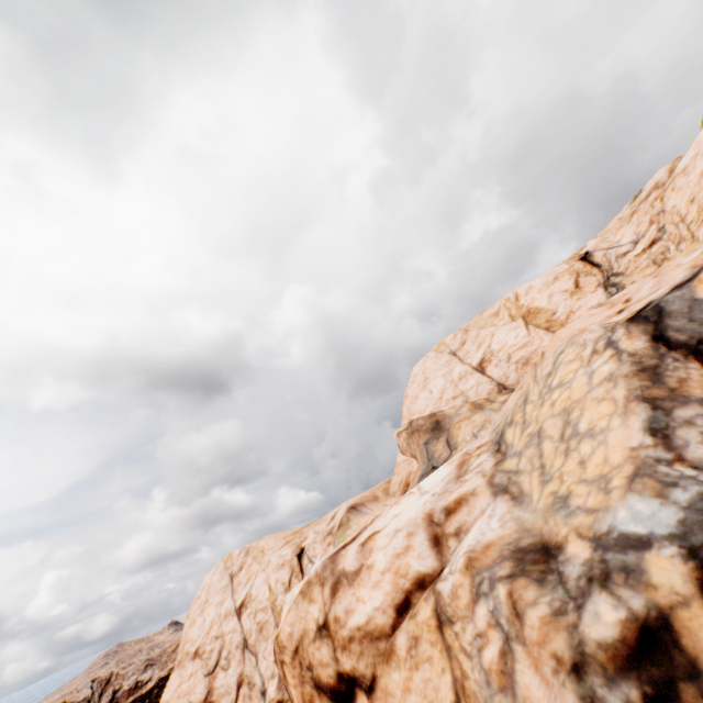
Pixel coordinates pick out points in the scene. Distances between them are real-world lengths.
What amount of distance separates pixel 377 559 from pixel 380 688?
354cm

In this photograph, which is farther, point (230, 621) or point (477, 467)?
point (230, 621)

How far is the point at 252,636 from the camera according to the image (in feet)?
123

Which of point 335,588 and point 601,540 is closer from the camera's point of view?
point 601,540

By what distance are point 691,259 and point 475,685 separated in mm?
15459

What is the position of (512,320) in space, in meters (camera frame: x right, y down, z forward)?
(15.59, -3.03, 34.06)

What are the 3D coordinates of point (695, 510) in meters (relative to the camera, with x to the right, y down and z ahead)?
(6.85, 3.16, 6.99)

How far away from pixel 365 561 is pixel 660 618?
8912mm

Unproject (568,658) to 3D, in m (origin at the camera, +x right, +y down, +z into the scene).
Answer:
(4.65, 6.58, 7.54)

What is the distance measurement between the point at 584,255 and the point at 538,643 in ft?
94.8

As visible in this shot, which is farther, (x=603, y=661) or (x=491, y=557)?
(x=491, y=557)

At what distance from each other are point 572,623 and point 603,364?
688 cm

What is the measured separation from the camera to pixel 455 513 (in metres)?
12.4

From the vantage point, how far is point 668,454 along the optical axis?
26.6 ft

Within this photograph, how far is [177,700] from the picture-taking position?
38156 millimetres

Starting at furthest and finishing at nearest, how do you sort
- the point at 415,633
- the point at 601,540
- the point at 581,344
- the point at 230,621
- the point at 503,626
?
the point at 230,621 → the point at 581,344 → the point at 415,633 → the point at 503,626 → the point at 601,540

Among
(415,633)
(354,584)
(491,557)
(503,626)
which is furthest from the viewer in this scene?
(354,584)

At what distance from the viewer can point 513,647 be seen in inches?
336

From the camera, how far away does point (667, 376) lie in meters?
9.34

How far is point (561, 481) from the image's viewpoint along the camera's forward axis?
1007cm

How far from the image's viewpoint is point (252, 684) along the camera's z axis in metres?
34.9

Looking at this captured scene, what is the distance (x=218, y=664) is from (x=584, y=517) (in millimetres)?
46743

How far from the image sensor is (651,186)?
25.1 m
